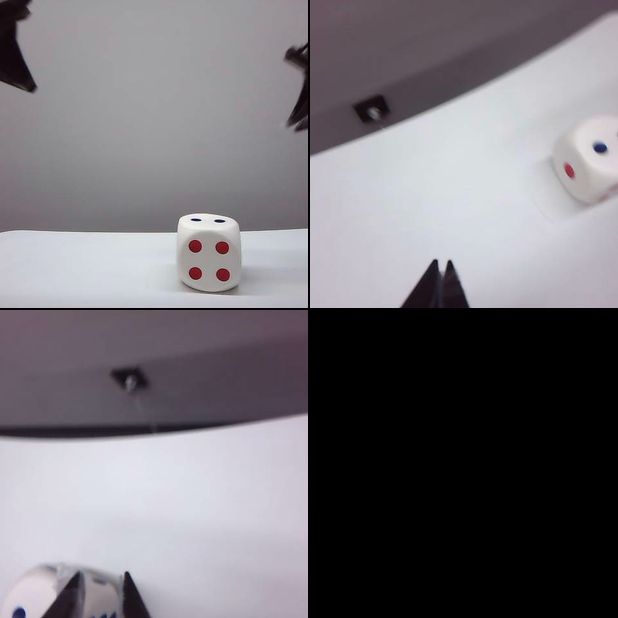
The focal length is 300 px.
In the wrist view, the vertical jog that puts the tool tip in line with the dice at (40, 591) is 154mm down.
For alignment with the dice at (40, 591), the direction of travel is left.
